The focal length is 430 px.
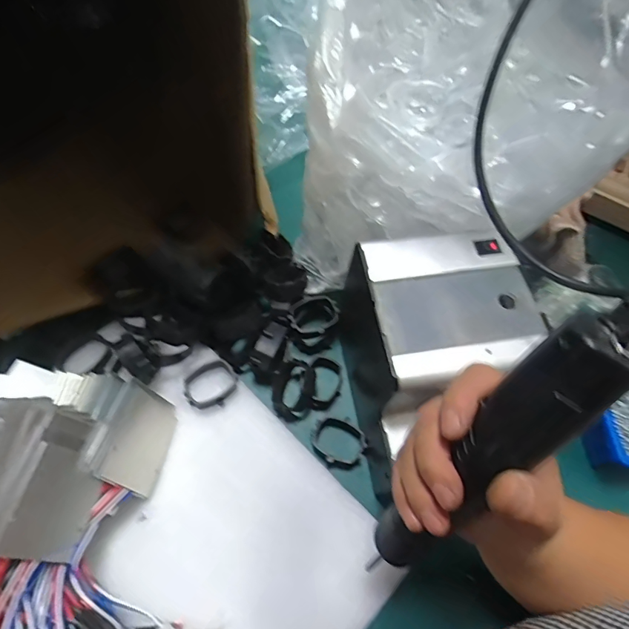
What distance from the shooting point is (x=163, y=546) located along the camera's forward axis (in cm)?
34.8

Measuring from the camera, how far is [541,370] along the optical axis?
189 millimetres

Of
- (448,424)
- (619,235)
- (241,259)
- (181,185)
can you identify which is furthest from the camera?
(619,235)

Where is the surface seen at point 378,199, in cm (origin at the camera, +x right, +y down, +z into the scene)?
(5.4, -9.6, 35.8)

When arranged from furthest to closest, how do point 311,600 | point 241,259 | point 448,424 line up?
point 241,259 → point 311,600 → point 448,424

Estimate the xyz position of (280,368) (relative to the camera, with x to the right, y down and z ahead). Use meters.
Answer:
(-0.033, 0.052, 0.414)

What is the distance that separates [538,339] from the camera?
0.989ft

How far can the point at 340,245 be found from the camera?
0.418 m

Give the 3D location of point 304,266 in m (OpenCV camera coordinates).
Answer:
(-0.011, -0.051, 0.451)

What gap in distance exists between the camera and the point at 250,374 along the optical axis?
42.9cm

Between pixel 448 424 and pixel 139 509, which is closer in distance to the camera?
pixel 448 424

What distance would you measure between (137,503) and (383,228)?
0.314 meters

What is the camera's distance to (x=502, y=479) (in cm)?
18.7

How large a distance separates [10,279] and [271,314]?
25.4 cm

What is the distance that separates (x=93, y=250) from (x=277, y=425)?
10.11 inches

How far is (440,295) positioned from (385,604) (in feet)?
0.810

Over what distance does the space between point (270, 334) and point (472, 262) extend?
0.185 meters

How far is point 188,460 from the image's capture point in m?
0.379

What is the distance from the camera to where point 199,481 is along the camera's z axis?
0.373 metres

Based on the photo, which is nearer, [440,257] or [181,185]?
[440,257]

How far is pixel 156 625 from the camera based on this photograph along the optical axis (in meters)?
0.314

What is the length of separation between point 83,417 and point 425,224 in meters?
0.309
